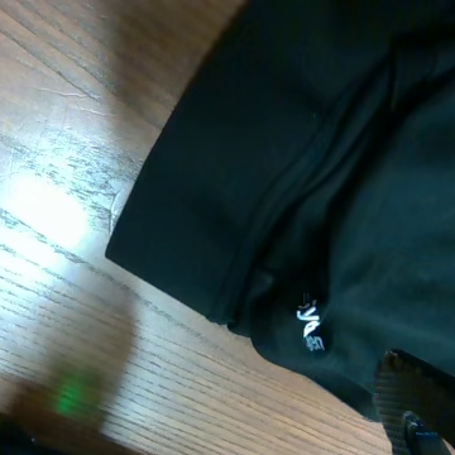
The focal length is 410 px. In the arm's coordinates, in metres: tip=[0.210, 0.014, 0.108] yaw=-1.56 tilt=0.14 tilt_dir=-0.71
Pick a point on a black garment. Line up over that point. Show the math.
Black garment: at (359, 182)
Going straight down, the gripper lands at: (158, 212)
Gap right in the image: about 0.091 m
Gap up in the image: about 0.021 m
Image right, in the arm's axes = (cos(yaw), sin(yaw)) = (cos(-1.56), sin(-1.56)) = (0.011, -1.000)
Image up, in the arm's axes = (-sin(yaw), cos(yaw)) = (1.000, 0.011)
Move = gap right * image right + gap up * image up = 0.091 * (0.011, -1.000) + 0.021 * (1.000, 0.011) = (0.022, -0.091) m
Goal = tip + move = (0.210, 0.014) + (0.022, -0.091) = (0.232, -0.077) m
Length of the move = sqrt(0.022^2 + (-0.091)^2) = 0.094 m
Lined up before moving (within 0.02 m)? 0.094 >= 0.02, so no
